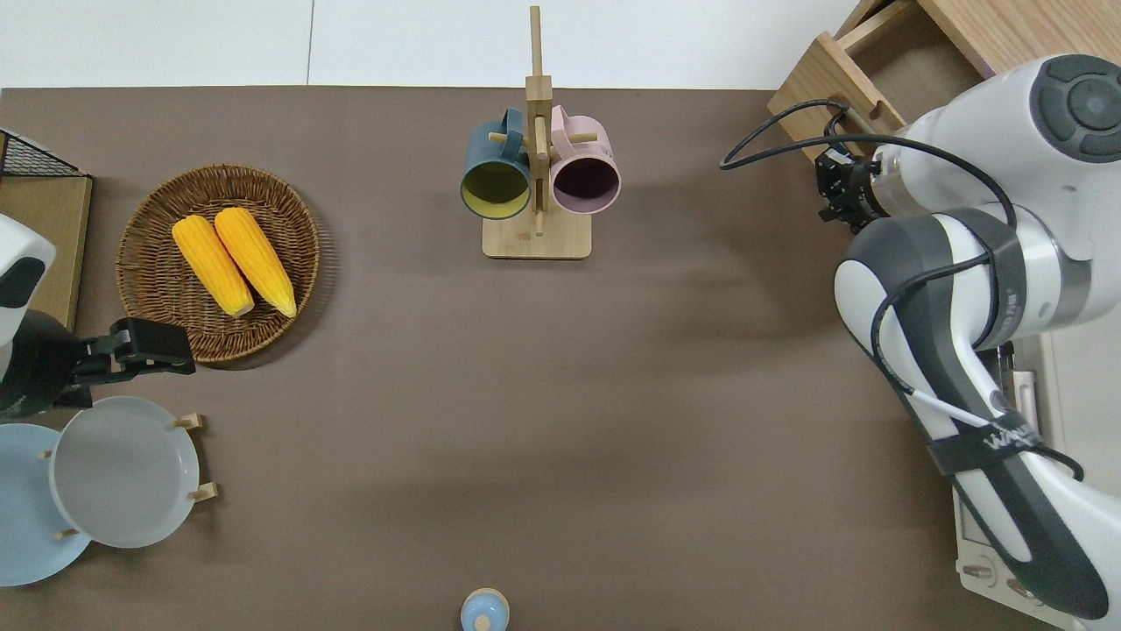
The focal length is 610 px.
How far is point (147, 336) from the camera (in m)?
0.44
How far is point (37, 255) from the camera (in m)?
0.35
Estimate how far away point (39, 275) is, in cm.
35.6
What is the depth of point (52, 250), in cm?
35.9
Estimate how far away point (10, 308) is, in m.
0.34
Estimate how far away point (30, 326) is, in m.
0.38
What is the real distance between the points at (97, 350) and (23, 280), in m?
0.09
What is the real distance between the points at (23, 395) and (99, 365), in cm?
5.5
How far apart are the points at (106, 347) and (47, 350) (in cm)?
4.0
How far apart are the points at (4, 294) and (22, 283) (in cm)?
1.1
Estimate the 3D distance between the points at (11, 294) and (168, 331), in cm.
12.3
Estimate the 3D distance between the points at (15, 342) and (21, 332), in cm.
0.7
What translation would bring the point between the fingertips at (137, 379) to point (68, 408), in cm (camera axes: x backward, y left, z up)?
2.4, 3.9, -2.2
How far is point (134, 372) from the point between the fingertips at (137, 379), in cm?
7.7
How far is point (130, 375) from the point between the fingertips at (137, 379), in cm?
7.9
